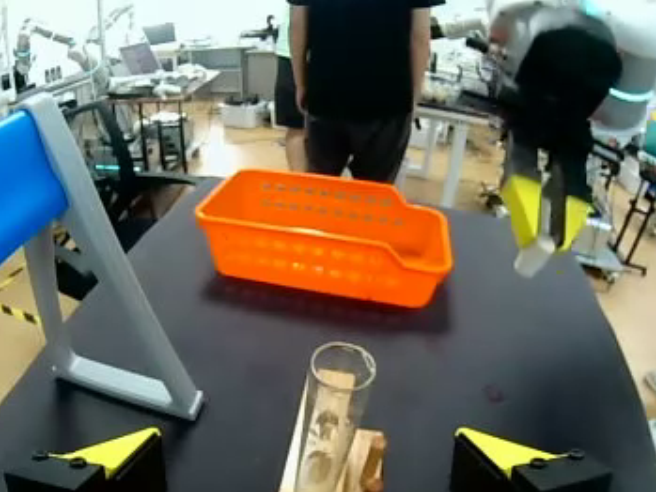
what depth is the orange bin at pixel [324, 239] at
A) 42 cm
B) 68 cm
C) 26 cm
A)

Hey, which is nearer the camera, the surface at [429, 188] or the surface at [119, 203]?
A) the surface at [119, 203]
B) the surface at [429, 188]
A)

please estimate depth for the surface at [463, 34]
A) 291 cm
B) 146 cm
B)

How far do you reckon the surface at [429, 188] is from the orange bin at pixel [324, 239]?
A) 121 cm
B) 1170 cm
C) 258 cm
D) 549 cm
C)

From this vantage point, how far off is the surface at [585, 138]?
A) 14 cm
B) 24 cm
B)

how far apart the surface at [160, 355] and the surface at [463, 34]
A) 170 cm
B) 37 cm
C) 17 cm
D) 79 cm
A)

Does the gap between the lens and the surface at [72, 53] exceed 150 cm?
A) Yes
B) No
A)

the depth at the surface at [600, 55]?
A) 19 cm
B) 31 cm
A)

